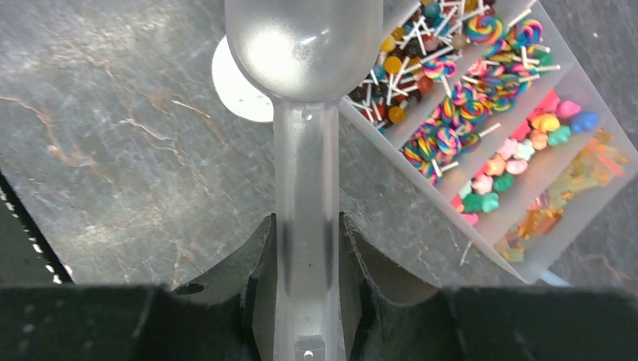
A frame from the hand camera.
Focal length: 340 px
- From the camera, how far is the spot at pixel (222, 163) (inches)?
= 12.3
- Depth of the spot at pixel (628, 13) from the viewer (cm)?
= 37.2
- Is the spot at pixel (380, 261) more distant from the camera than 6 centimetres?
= yep
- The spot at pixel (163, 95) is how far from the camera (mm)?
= 287
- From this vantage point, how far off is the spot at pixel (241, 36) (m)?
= 0.117
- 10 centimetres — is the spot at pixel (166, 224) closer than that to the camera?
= nope
